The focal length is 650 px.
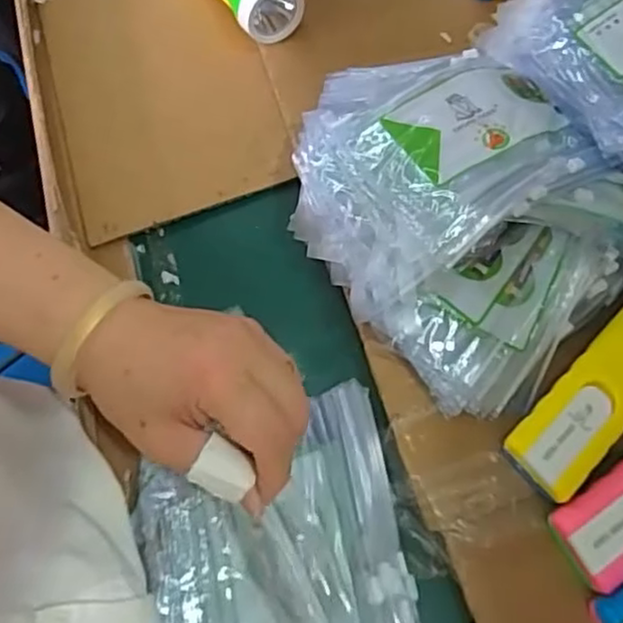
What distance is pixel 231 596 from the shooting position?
1.332 feet

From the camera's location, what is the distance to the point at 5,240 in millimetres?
354

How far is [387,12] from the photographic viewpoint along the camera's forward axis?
0.53m

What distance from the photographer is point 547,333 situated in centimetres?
39.9

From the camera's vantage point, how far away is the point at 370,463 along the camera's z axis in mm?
413

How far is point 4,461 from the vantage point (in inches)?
13.53

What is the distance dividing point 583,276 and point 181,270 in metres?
0.28

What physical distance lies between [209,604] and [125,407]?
13.3 cm

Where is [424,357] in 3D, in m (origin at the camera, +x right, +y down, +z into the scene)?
(0.069, 0.021, 0.402)

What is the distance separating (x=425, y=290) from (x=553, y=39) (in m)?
0.20

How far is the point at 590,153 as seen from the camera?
0.39 metres

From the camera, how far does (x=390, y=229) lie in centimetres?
39.6

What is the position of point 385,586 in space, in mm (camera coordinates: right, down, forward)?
(41, 134, 382)

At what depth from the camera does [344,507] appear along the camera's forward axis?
0.41 m

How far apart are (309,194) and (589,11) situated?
22.9 centimetres

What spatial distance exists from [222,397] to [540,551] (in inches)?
8.03

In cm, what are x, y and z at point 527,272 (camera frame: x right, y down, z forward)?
(13.6, -2.9, 40.2)
